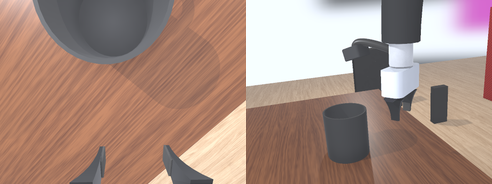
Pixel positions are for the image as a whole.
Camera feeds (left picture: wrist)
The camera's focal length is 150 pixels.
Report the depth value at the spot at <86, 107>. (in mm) 213 mm
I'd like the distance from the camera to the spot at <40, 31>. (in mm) 186 mm
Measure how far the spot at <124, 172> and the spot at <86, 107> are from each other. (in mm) 130 mm
